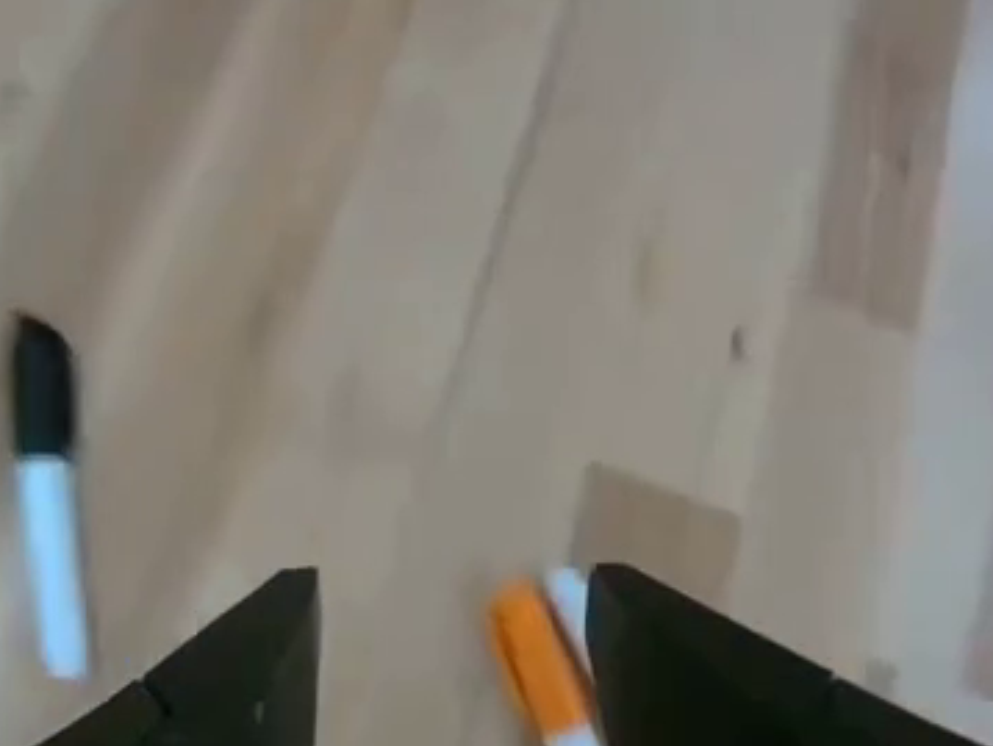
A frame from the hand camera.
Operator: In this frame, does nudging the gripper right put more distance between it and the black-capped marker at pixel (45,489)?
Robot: Yes
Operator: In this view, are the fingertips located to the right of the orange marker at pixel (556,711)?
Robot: No
